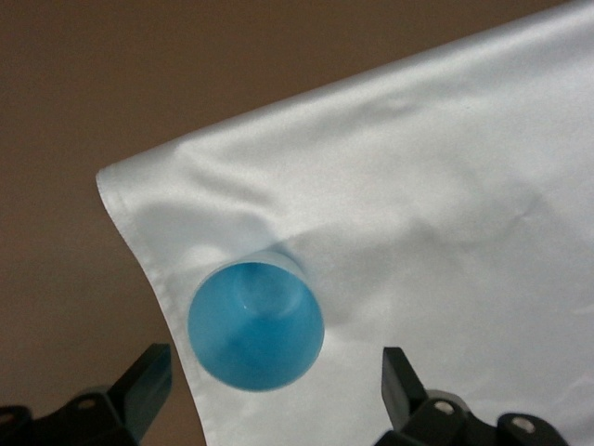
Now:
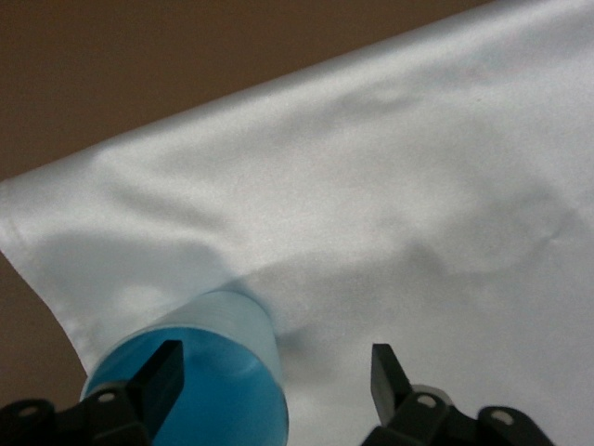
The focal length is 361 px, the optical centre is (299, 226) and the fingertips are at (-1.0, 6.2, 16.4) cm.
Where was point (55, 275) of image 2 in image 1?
[145, 235]
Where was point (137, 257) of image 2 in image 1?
[205, 224]
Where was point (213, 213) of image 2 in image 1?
[261, 191]
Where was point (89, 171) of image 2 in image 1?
[173, 158]
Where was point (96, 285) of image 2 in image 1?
[174, 244]
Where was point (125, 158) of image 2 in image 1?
[199, 149]
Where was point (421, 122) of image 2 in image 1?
[423, 124]
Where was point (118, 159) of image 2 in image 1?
[193, 149]
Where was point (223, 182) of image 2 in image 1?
[270, 168]
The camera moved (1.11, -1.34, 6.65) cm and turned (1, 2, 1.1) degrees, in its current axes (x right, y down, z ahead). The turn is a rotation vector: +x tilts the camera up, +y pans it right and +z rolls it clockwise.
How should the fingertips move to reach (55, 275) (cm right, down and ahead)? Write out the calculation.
Same point in image 1: (145, 235)
Lens distortion: small
With the camera's turn undone = (145, 235) rotated by (-1, -2, -1.1) degrees = (130, 245)
Disparity in x = 130 - 55 = 75 px
Pixels from centre = 130 - 299 = -169 px
Depth = (focal length * move right - pixels from centre * move ahead) / disparity = (361 * 1.11 - (-169) * 6.65) / 75 = (400.71 - (-1123.85)) / 75 = 1524.56 / 75 = 20.3 cm
Right of the camera ~ -13.9 cm
Down from the camera ~ 2.8 cm
Offset = (right, down, depth) - fingertips = (-13.9, 2.8, 20.3) - (-1.0, 6.2, 16.4) = (-12.9, -3.4, 3.9) cm
Between the fingers? no
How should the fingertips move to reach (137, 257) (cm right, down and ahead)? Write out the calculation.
Same point in image 1: (205, 224)
Lens distortion: small
With the camera's turn undone = (205, 224) rotated by (-1, -2, -1.1) degrees = (191, 232)
Disparity in x = 191 - 137 = 54 px
Pixels from centre = 191 - 299 = -108 px
Depth = (focal length * move right - pixels from centre * move ahead) / disparity = (361 * 1.11 - (-108) * 6.65) / 54 = (400.71 - (-718.2)) / 54 = 1118.91 / 54 = 20.7 cm
Right of the camera = (x - centre x) * depth / focal length = (137 - 299) * 20.7 / 361 = -9.3 cm
Down from the camera = (y - centre y) * depth / focal length = (257 - 226) * 20.7 / 361 = 1.8 cm
Offset = (right, down, depth) - fingertips = (-9.3, 1.8, 20.7) - (-1.0, 6.2, 16.4) = (-8.3, -4.4, 4.3) cm
Between the fingers? no
